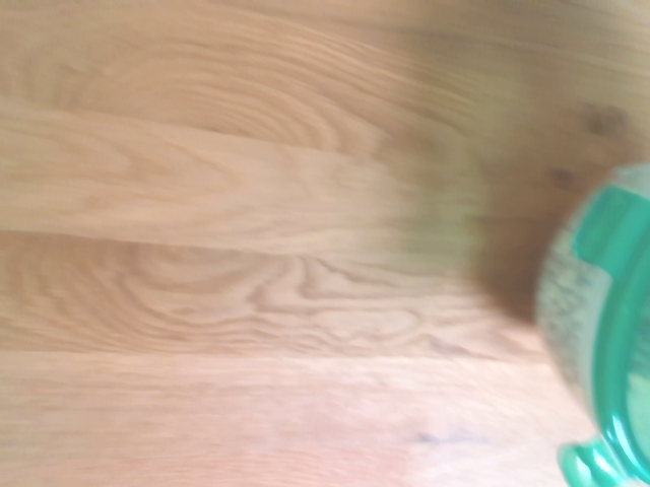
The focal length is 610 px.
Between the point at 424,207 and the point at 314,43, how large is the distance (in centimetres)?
10.1

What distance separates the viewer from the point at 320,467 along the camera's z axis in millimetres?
339

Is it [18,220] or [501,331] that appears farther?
[501,331]

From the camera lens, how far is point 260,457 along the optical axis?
326 mm

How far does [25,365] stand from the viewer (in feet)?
0.894

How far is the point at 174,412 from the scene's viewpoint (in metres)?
0.302

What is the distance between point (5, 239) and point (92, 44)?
8.8 cm

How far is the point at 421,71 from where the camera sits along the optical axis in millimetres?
305

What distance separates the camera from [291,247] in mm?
303

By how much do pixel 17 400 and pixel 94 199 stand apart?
0.316 feet

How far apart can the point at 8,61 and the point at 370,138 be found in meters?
0.159

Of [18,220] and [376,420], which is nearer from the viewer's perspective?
[18,220]

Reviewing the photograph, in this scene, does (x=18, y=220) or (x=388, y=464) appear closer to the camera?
(x=18, y=220)

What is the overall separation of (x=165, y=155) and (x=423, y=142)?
0.421 feet

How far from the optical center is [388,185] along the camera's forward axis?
12.35 inches

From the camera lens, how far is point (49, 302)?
27.0 cm

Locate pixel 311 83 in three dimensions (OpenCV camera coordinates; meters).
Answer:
(-0.007, -0.072, 0.288)

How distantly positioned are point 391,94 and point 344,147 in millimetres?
35

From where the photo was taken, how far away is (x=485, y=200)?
0.335m

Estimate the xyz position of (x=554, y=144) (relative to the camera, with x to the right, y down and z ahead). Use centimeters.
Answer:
(12.5, -5.1, 34.1)

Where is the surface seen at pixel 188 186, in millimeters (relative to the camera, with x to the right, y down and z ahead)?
(-63, -23, 279)
